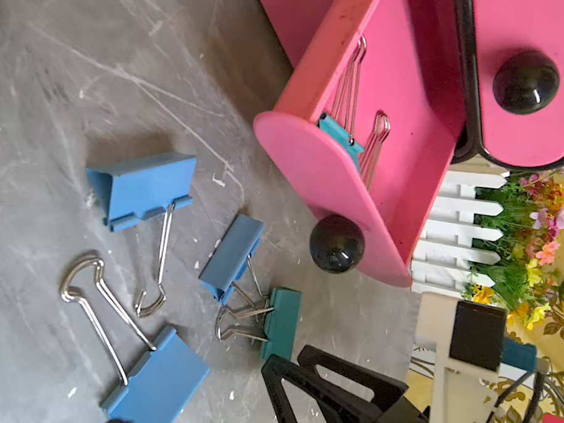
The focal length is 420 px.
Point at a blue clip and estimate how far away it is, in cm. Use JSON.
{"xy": [139, 187], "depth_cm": 19.0}
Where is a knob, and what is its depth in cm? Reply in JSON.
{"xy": [527, 76], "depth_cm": 22.3}
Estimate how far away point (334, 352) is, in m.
0.449
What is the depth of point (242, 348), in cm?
30.3
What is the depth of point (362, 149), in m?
0.263
